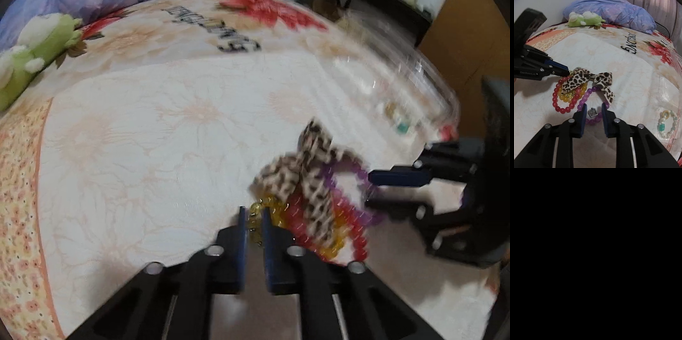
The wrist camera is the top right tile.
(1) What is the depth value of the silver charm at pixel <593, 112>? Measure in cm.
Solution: 12.6
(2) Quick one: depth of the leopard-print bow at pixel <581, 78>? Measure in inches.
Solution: 5.8
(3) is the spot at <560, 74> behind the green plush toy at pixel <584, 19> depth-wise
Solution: no
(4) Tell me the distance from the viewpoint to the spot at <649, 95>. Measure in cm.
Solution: 14.7
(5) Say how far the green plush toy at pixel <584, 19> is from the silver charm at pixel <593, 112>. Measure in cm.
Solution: 50.3
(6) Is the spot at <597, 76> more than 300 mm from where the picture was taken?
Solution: no
